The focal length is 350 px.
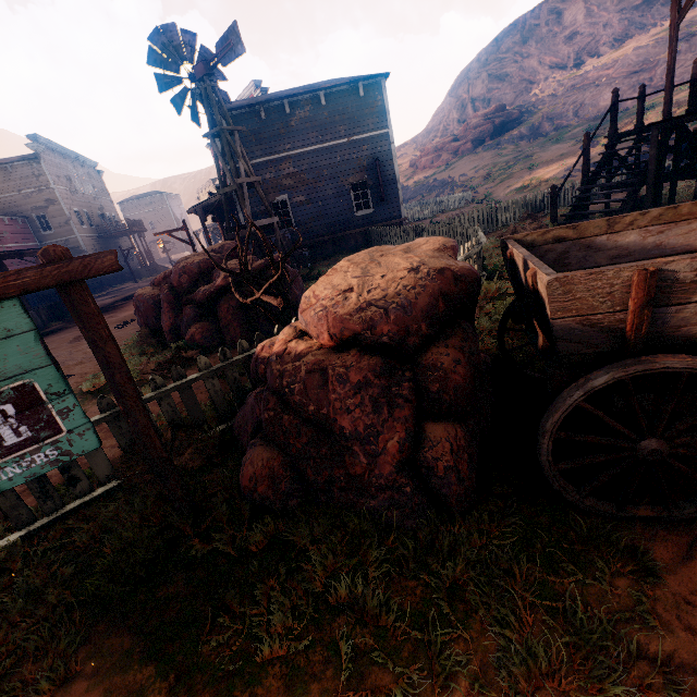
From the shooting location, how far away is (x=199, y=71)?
1081cm

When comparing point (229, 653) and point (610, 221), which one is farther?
point (610, 221)

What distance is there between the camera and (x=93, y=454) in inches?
139

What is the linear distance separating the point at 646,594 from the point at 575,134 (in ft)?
154

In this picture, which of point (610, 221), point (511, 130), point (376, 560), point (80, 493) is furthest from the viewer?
point (511, 130)

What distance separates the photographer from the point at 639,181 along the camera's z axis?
30.0ft

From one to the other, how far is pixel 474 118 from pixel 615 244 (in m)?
59.9

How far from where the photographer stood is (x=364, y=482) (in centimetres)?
256

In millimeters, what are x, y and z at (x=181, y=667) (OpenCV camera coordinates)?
(-974, 1857, 2031)

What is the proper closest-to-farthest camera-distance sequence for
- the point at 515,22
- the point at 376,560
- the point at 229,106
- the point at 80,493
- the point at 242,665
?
the point at 242,665
the point at 376,560
the point at 80,493
the point at 229,106
the point at 515,22

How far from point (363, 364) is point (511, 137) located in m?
53.1

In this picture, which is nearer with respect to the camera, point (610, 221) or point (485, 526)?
point (485, 526)

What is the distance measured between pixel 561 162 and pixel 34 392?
3642 centimetres

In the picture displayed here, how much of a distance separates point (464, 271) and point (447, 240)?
49 centimetres

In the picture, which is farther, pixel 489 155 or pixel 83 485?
pixel 489 155

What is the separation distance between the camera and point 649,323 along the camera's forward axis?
6.12 feet

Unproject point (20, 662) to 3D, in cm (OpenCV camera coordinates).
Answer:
(-210, 201, 223)

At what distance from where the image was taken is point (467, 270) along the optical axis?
2820 millimetres

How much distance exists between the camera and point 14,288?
2111 millimetres

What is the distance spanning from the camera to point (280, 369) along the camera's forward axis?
2.89m

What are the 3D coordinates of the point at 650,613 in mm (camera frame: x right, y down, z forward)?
(1545, 1355, 1781)

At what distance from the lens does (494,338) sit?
16.6ft

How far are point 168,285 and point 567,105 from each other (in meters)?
53.9
